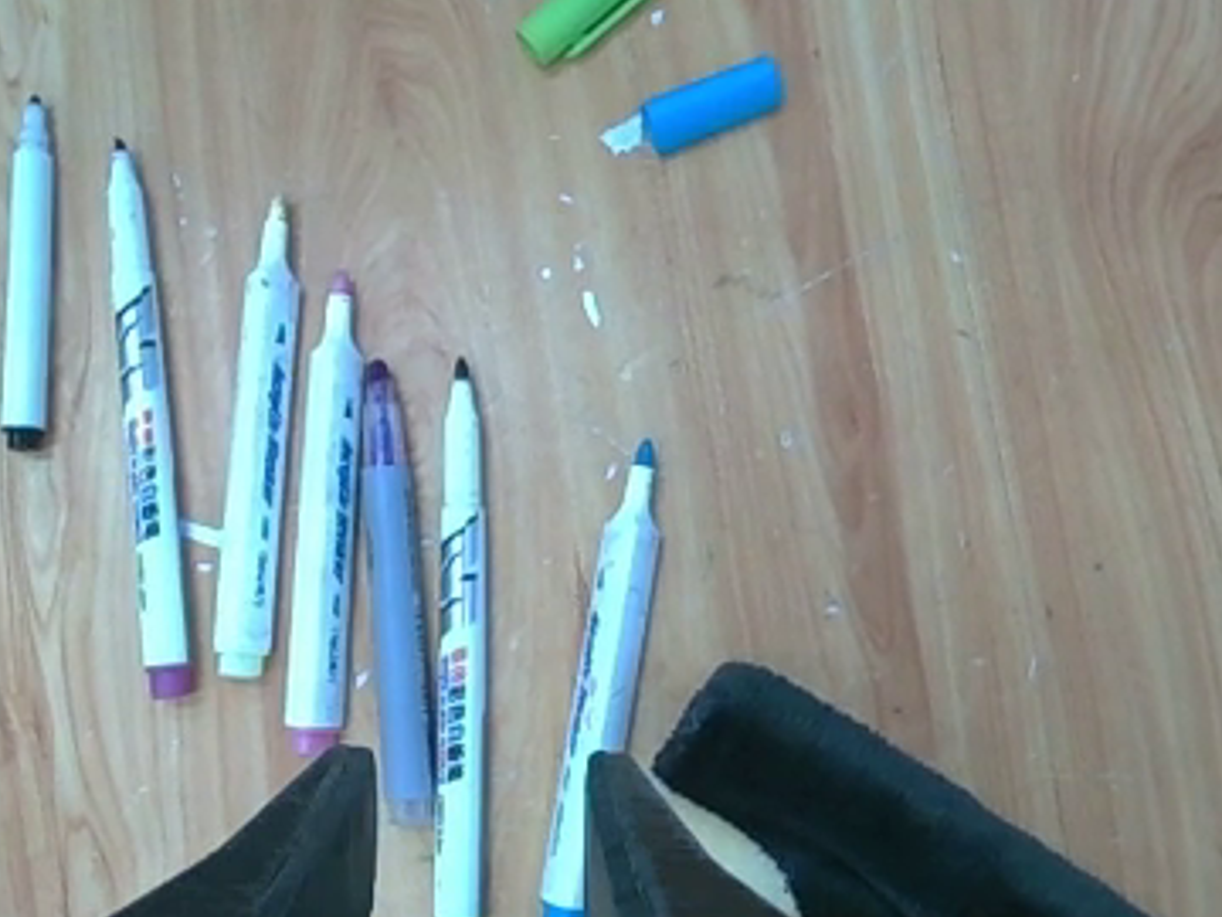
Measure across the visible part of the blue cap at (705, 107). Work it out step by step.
Actual size ≈ 3.3 cm
Endpoints: (646, 132), (781, 76)
Size in pixels = √((781 - 646)² + (132 - 76)²) = 146 px
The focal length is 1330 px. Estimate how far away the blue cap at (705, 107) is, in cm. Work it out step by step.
Depth = focal length × actual size / size in pixels = 1330 × 3.3 / 146 = 30.1 cm
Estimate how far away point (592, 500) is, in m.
0.304
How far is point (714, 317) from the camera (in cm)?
30.3
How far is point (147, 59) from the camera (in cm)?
31.7
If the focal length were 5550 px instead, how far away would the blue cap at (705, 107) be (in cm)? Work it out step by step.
Depth = focal length × actual size / size in pixels = 5550 × 3.3 / 146 = 125.4 cm
